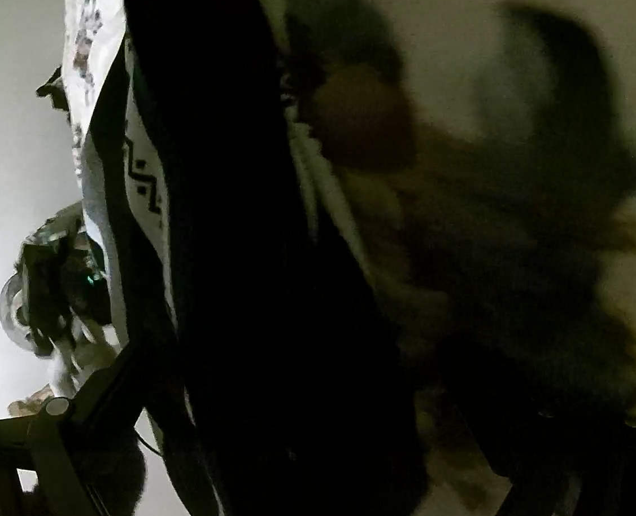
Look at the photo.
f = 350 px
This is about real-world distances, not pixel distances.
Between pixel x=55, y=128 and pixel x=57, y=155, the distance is 0.14 m.
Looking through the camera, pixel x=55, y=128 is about 1.28 m away.
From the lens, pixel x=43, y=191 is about 1.32 m away.
